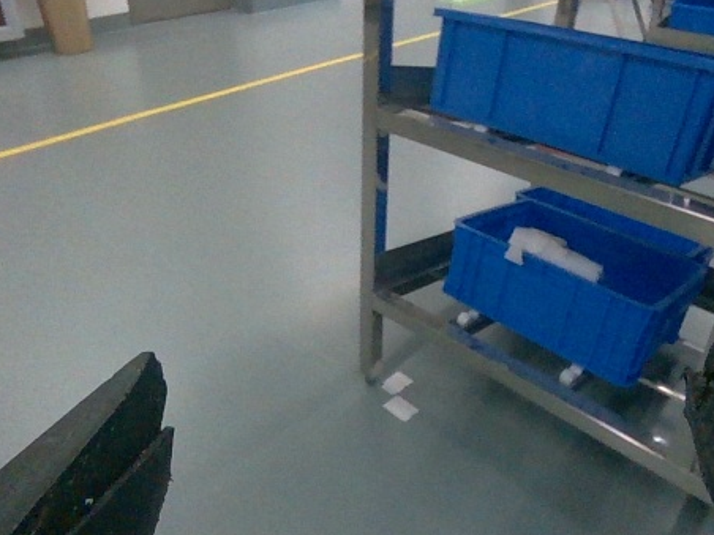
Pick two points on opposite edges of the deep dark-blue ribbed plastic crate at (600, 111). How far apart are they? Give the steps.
Physical size ≈ 17.1 cm
Opposite edges: (592, 157), (614, 38)
Size in the image = √((614 - 592)² + (157 - 38)²) = 121 px
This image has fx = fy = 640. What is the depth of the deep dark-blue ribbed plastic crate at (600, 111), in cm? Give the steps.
Depth = focal length · physical size / size in the image = 640 · 17.1 / 121 = 90.4 cm
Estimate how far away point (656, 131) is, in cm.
87.8
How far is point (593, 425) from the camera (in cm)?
106.7
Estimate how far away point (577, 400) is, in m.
1.102
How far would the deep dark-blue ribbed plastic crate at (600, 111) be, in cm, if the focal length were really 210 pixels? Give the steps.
Depth = focal length · physical size / size in the image = 210 · 17.1 / 121 = 29.7 cm
